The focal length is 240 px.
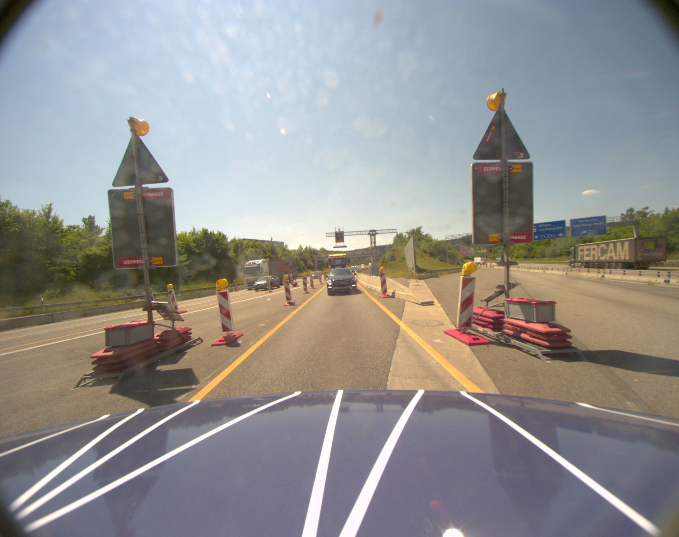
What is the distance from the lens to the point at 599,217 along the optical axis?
1746 inches

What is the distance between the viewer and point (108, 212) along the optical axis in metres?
4.72

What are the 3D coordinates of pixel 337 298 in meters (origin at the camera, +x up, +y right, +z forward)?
(-1.61, -0.23, 14.24)

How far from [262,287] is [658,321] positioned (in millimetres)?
25912

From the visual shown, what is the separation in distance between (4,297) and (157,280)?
13612mm

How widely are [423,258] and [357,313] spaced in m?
51.9

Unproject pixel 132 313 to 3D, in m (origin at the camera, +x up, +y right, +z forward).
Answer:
(-2.79, -13.73, 15.71)

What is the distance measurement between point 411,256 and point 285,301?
106ft

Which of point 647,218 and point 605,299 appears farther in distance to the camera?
point 647,218

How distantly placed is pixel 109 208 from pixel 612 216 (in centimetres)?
6793

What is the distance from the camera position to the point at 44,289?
2517cm

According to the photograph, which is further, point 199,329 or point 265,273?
point 265,273

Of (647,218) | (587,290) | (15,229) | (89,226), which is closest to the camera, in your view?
(587,290)

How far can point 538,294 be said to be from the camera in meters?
11.0

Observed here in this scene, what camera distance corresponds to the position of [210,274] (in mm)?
45771

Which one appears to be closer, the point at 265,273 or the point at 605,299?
the point at 605,299

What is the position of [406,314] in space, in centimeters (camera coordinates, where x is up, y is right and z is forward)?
(-139, 213, 769)

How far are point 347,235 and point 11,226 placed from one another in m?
36.9

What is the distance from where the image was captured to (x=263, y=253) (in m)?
65.6

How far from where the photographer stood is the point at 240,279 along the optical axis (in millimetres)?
50870

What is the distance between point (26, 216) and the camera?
2541cm

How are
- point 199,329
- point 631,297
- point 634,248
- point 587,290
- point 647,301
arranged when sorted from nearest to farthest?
point 199,329 < point 647,301 < point 631,297 < point 587,290 < point 634,248

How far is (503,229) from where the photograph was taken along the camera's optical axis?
4574 millimetres
